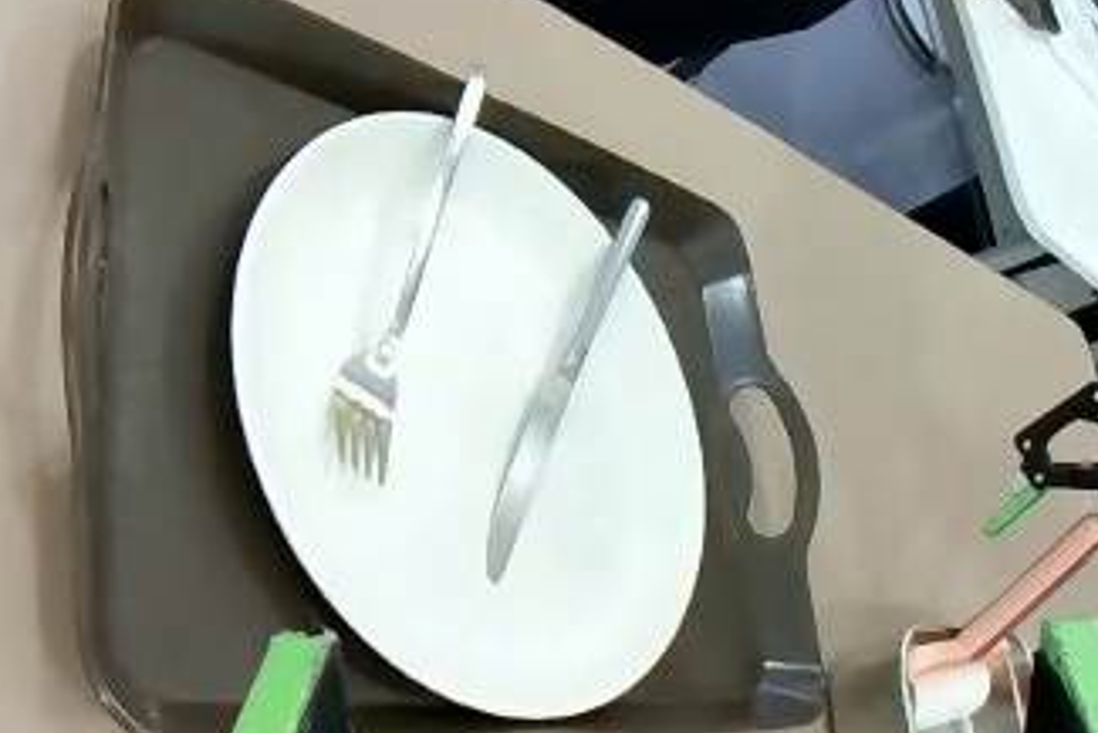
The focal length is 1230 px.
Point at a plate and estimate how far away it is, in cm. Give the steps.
Pixel: (552, 640)
Opposite edges: (325, 133), (609, 701)
Size in pixels = √((609 − 325)² + (701 − 133)²) = 635 px
Actual size ≈ 25.3 cm
Depth = focal length × actual size ÷ size in pixels = 1230 × 25.3 ÷ 635 = 49.0 cm
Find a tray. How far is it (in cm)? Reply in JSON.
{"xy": [221, 79], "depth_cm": 45.7}
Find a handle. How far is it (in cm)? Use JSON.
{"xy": [478, 89], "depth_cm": 51.9}
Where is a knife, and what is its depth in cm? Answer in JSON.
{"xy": [545, 410], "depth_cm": 52.4}
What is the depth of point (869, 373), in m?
0.82
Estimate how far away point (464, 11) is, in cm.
60.5
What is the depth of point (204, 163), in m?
0.44
